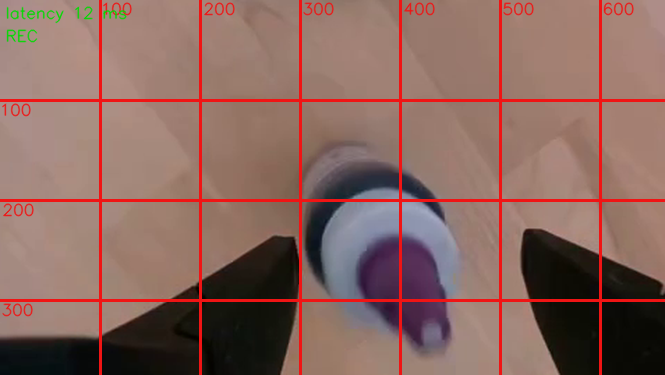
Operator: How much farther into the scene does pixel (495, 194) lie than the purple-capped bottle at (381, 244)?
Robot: 0.078 m
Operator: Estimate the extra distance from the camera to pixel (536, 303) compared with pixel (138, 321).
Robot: 0.030 m
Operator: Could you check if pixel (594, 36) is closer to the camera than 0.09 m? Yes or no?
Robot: No
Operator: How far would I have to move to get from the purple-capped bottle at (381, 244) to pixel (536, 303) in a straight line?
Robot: 0.036 m
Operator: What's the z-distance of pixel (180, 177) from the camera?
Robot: 0.167 m
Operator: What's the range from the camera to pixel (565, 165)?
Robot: 0.175 m
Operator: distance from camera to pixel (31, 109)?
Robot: 0.162 m
